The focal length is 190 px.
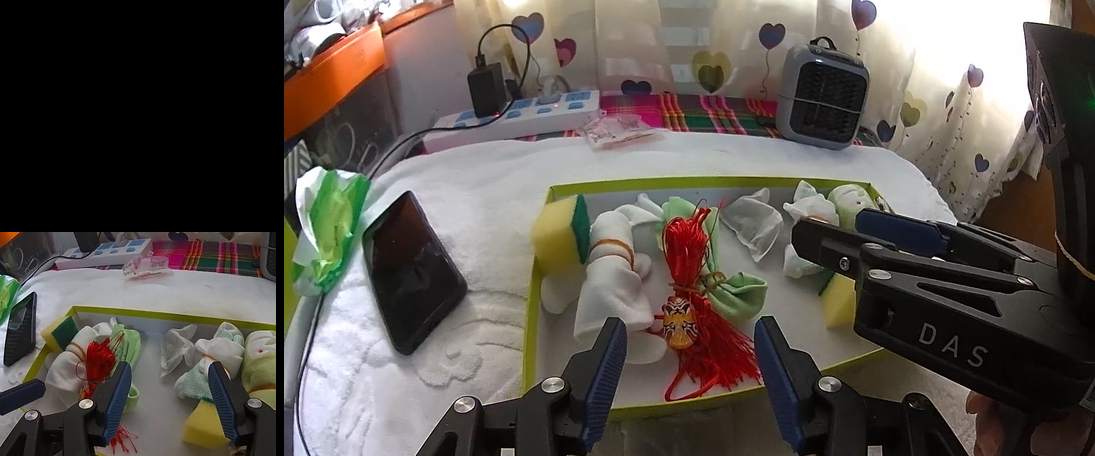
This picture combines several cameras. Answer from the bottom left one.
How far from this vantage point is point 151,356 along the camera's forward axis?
0.209m

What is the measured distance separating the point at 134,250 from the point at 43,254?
15.13 inches

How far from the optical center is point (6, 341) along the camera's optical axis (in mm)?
294

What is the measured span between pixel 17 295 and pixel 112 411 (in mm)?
430

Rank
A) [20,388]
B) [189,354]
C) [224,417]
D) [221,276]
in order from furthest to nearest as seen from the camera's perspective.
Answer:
[221,276]
[189,354]
[20,388]
[224,417]

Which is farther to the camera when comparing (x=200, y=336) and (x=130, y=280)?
(x=130, y=280)

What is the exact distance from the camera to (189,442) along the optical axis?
14.1 cm

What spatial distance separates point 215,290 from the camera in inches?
10.30

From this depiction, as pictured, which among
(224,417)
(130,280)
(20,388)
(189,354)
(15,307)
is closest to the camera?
(224,417)

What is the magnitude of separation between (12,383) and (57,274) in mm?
264

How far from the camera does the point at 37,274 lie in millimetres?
501

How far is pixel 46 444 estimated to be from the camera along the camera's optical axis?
0.070m

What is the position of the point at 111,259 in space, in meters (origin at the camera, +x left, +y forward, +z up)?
(0.062, 0.383, 0.178)

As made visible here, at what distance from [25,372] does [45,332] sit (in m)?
0.096

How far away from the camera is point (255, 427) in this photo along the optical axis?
0.061 meters

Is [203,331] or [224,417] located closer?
[224,417]

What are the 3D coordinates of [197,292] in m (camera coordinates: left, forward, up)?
(-0.087, 0.267, 0.076)

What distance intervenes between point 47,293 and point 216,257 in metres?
0.356

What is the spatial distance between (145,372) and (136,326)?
56mm

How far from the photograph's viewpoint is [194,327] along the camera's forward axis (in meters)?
0.190

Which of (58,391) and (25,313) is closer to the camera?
(58,391)

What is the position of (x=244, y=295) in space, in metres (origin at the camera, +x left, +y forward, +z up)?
(-0.152, 0.241, 0.067)

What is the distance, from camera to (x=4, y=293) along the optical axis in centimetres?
36.7
